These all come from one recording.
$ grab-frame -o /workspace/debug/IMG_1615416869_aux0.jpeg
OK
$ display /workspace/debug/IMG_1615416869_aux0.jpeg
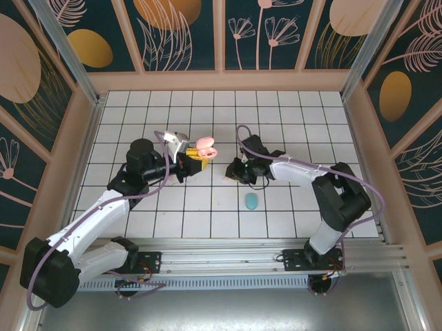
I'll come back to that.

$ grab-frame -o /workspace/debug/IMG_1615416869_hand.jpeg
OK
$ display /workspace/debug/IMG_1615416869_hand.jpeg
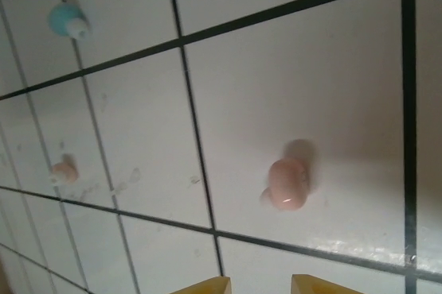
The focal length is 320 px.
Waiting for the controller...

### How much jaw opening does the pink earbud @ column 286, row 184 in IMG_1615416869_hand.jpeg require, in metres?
0.019

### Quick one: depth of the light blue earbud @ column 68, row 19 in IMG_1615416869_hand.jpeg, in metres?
0.185

